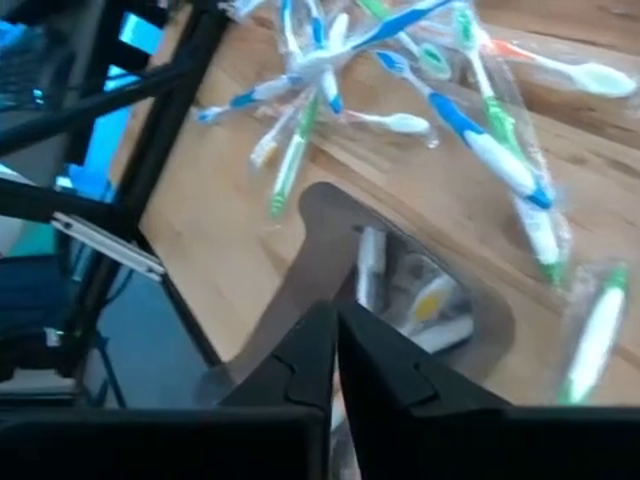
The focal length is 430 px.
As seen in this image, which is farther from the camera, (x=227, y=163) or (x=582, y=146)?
(x=227, y=163)

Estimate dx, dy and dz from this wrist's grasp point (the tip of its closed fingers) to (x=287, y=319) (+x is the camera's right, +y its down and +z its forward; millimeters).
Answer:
(-34, 50, 261)

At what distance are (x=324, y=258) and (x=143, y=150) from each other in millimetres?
367

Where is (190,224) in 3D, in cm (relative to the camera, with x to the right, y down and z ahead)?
(-15.5, -1.8, 50.7)

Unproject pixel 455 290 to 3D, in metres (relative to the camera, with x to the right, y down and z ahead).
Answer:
(0.086, 0.032, 0.279)

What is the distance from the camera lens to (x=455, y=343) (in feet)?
0.886

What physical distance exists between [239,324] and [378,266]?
0.579 feet

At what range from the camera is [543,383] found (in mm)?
240

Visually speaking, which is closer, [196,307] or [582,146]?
[582,146]

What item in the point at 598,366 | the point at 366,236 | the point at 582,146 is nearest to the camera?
the point at 598,366

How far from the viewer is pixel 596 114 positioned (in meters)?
0.244

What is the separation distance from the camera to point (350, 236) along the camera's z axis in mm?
341

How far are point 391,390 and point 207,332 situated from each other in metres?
0.416

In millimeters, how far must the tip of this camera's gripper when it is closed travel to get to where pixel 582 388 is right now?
180

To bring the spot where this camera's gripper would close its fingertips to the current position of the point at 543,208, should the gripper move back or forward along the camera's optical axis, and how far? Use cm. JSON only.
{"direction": "forward", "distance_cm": 12.9}

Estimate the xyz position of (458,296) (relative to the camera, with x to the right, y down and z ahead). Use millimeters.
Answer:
(87, 36, 278)

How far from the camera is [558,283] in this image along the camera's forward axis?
0.796ft

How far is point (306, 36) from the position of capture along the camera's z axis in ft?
1.290

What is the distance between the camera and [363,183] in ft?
1.134

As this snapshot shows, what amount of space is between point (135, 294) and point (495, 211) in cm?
50.0

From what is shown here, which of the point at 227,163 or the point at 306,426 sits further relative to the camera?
the point at 227,163

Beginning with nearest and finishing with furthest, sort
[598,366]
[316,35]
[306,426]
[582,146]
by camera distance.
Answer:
1. [306,426]
2. [598,366]
3. [582,146]
4. [316,35]

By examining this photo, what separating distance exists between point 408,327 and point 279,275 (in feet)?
0.474

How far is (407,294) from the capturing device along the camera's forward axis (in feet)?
0.976

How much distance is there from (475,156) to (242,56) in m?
0.322

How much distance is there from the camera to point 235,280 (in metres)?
0.434

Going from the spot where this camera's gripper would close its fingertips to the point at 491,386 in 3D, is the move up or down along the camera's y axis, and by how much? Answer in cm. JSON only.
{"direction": "down", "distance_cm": 6.7}
